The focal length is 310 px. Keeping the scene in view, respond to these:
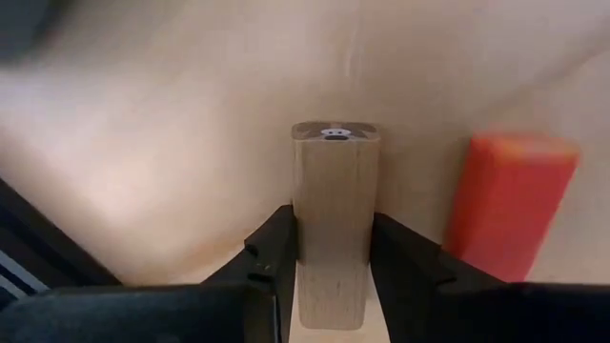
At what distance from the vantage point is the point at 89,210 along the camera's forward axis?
5.05 inches

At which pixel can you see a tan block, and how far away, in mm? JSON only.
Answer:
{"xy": [334, 229], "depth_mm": 96}

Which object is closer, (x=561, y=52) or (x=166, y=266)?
(x=561, y=52)

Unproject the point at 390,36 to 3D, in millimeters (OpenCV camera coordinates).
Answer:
(24, -40, 88)

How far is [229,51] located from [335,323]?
0.10 meters

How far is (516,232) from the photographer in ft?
0.31

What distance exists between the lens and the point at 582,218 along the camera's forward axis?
10.2 cm

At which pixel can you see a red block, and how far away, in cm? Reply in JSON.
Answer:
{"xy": [510, 204], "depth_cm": 9.0}

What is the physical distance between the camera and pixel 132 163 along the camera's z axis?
0.12 metres

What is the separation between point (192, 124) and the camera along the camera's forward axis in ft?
0.35

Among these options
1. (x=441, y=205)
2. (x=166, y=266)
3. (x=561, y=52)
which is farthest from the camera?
(x=166, y=266)

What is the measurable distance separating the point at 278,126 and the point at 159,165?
0.161ft

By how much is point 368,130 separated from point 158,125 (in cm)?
7.3

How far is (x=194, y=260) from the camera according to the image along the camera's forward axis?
13.2cm

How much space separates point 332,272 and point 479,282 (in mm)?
49

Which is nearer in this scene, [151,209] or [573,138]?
[573,138]

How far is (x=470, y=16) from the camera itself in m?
0.08

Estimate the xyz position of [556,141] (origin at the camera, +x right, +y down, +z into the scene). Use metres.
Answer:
(0.076, -0.010, 0.093)

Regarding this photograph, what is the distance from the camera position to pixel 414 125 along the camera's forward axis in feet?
0.32
